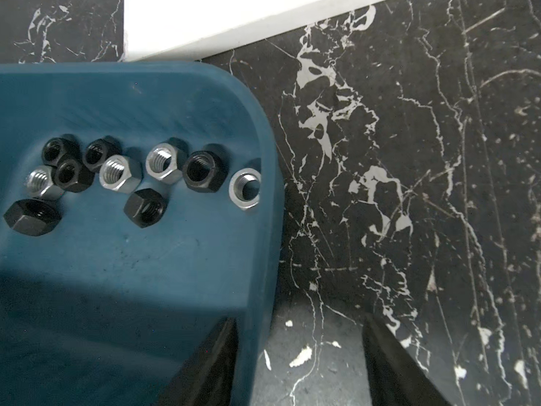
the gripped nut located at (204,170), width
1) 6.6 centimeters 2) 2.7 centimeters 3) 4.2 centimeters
2) 2.7 centimeters
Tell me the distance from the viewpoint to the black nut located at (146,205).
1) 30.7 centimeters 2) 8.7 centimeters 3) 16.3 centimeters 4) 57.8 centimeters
3) 16.3 centimeters
